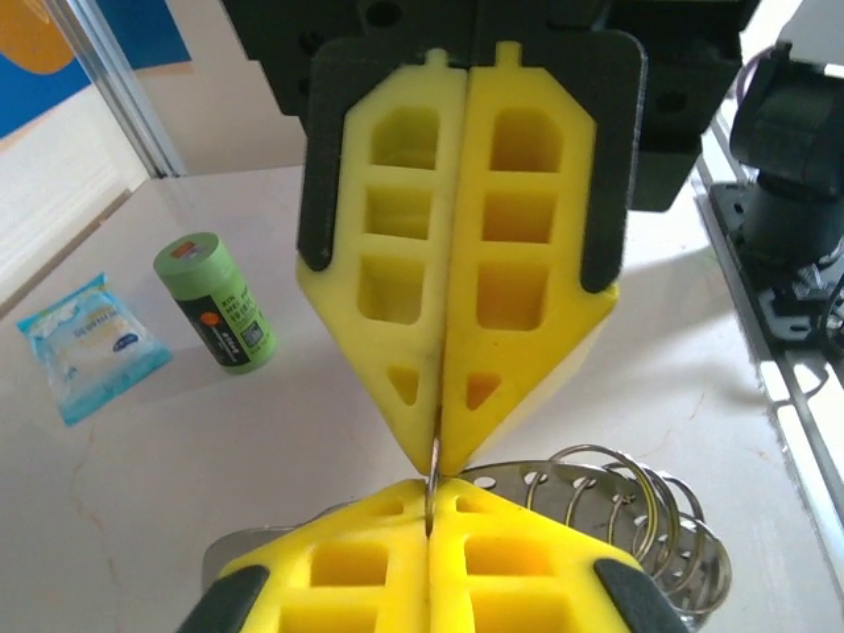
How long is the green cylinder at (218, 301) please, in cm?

11.3 centimeters.

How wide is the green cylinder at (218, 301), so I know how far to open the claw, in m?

0.048 meters.

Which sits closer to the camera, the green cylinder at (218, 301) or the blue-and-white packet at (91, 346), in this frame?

The green cylinder.

